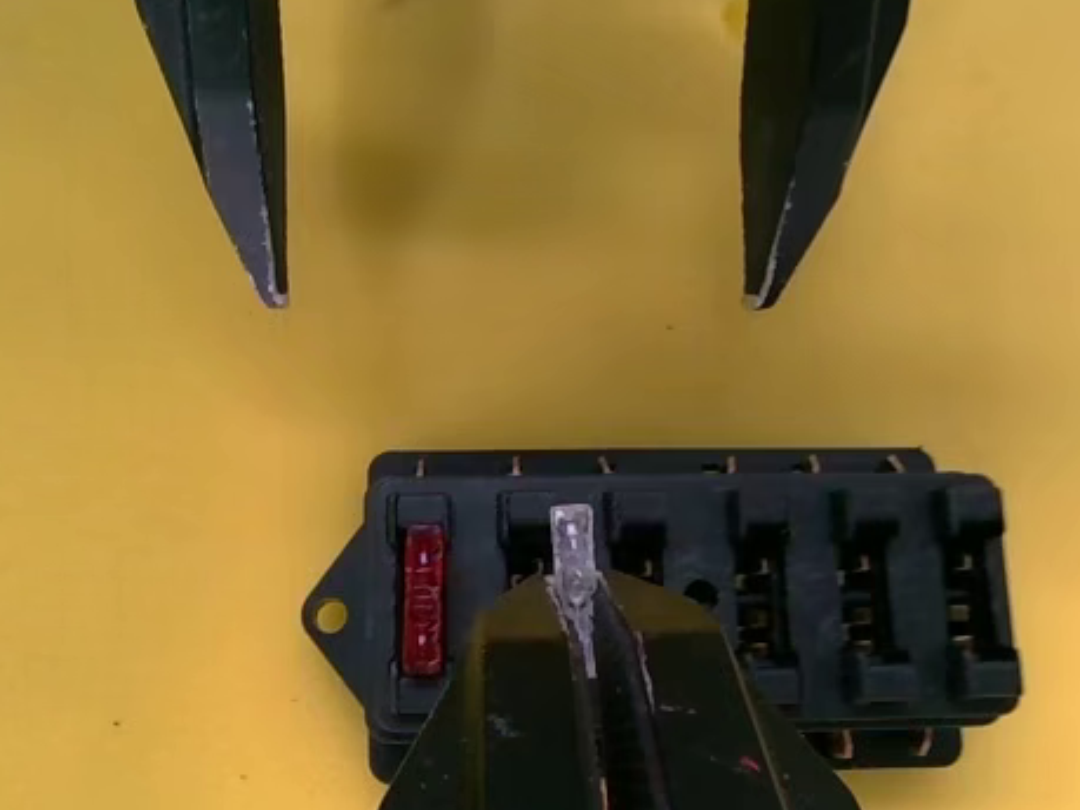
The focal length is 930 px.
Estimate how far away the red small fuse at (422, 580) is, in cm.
12.9
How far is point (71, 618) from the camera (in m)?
0.151
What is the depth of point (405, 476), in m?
0.146
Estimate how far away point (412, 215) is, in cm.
16.7
